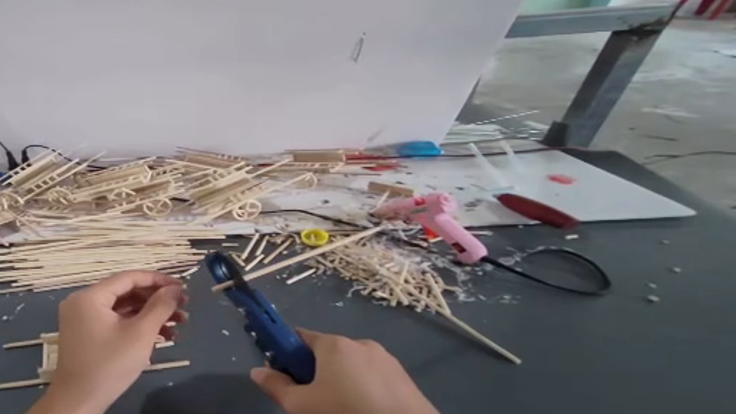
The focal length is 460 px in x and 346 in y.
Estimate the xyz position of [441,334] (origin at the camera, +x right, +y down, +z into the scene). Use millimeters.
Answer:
(58, 159, 514)

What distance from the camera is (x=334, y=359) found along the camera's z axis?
1.004 ft

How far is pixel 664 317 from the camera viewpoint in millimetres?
618

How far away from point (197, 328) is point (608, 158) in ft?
2.709

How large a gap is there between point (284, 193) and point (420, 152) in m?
0.332

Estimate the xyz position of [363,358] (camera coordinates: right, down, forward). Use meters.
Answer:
(-0.005, 0.121, 0.309)

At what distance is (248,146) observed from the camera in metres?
0.891

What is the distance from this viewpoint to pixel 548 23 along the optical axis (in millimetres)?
829

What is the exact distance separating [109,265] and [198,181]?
0.776 ft

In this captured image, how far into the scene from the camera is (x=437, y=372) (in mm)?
475

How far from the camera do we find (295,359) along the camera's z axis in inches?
12.16

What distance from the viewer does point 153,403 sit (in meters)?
0.352

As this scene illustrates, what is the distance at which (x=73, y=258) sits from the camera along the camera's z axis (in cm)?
48.1

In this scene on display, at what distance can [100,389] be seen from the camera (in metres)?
0.252

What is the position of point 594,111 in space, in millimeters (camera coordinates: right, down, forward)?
(325, -208, 990)
